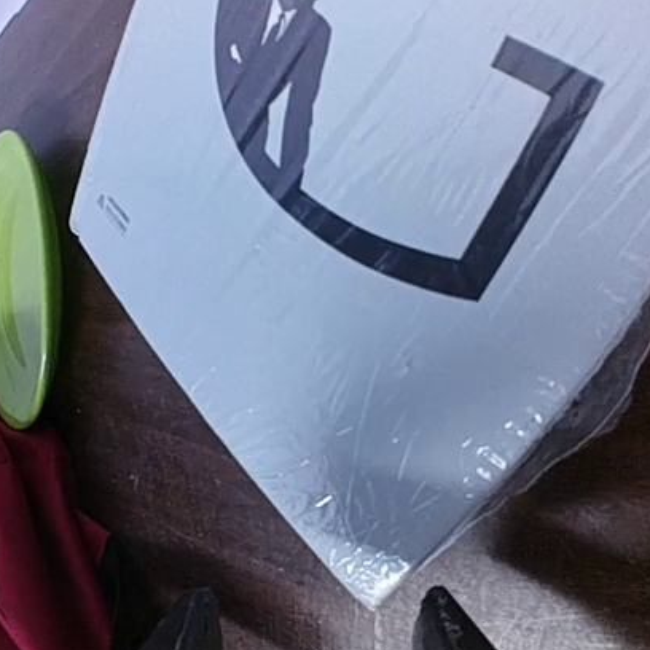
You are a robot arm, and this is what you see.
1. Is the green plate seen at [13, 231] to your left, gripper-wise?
Yes.
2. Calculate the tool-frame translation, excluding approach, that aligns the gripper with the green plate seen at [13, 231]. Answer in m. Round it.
Go 0.16 m to the left and 0.03 m up.
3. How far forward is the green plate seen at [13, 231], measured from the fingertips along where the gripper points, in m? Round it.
About 0.19 m along the axis.
